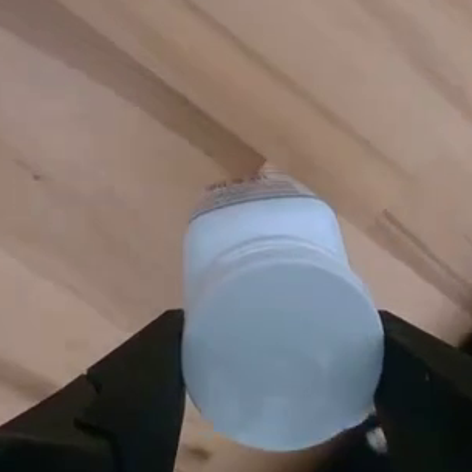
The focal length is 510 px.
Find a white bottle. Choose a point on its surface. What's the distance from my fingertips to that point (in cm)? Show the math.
Where the fingertips would meet: at (284, 330), depth: about 10.9 cm
White bottle: at (280, 330), depth: about 9.1 cm
Ahead = object depth - fingertip depth = 9.1 - 10.9 = -1.8 cm
Right of the fingertips: about -0.2 cm
Down from the fingertips: about -0.3 cm
Straight-line distance = sqrt(ahead^2 + right^2 + down^2) = sqrt((-1.8)^2 + (-0.2)^2 + (-0.3)^2) = 1.8 cm
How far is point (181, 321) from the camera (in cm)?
9.9
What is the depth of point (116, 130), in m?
0.190
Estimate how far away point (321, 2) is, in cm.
17.9
